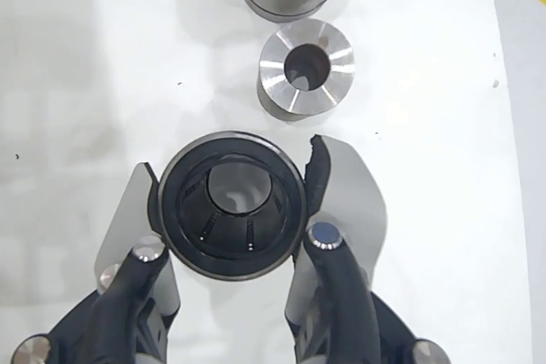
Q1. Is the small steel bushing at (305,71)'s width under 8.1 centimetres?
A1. yes

